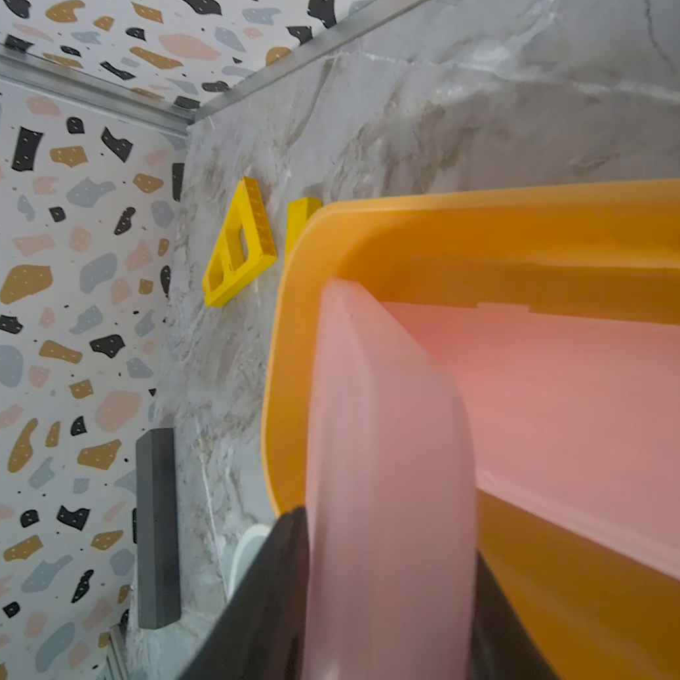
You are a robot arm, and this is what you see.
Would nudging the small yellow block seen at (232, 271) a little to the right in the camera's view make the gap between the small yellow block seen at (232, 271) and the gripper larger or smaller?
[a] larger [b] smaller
b
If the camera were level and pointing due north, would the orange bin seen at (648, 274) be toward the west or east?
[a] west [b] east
b
